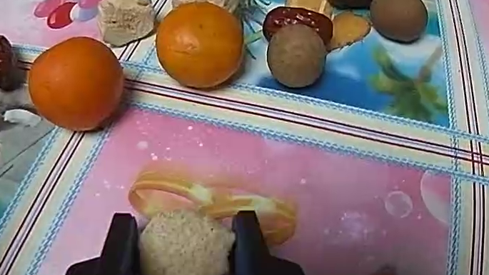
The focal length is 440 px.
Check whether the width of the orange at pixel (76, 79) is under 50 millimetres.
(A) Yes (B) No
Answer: A
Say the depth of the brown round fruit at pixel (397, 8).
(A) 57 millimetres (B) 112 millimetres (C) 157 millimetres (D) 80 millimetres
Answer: C
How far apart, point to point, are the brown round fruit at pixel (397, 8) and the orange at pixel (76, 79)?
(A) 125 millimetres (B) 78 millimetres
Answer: A
